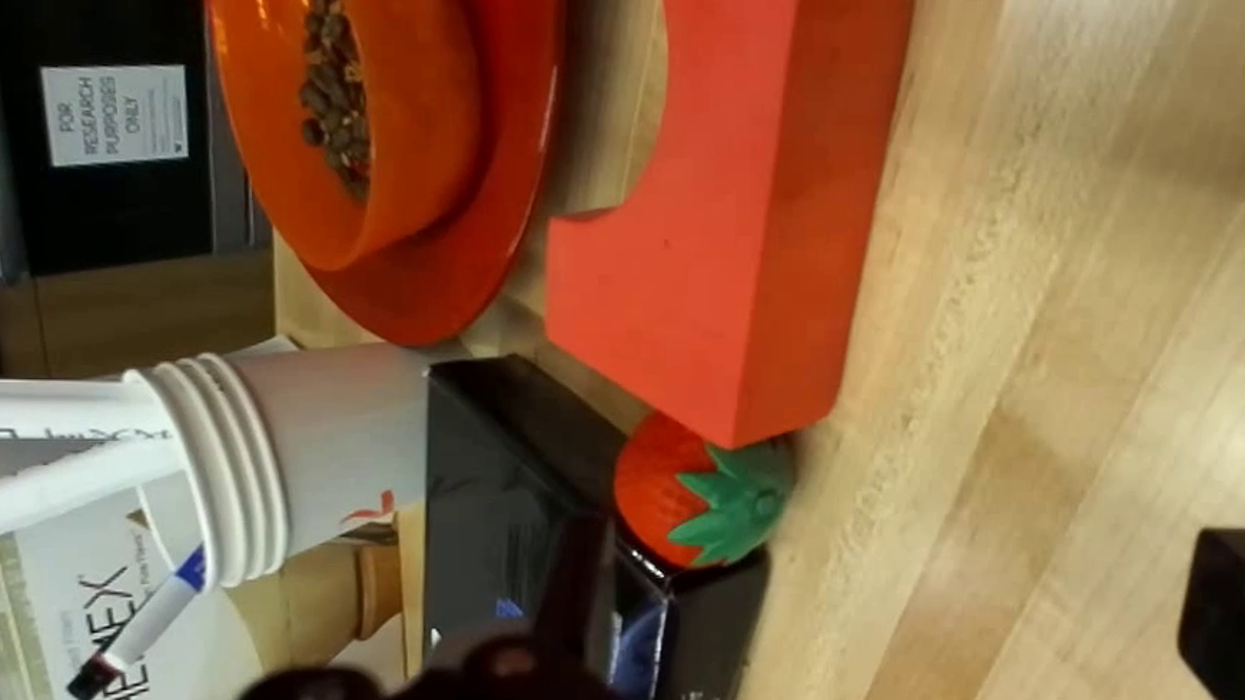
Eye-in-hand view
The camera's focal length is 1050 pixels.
1. In camera terms, the target is the black box seen at (521, 444): what left/right, up/down and forward/back move should the orange block seen at (700, 279) make to get there? (in cm) Count left and up and forward as positive. Answer in JSON.
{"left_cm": 5.8, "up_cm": -3.8, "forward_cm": 9.0}
2. Image-space vertical direction needed to move the toy strawberry seen at (700, 494) onto the orange block seen at (700, 279): up or down? Answer in JSON.
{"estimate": "up"}
3. Is the toy strawberry seen at (700, 494) too wide for gripper fingers that max out at 2 cm? Answer in JSON.
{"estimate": true}
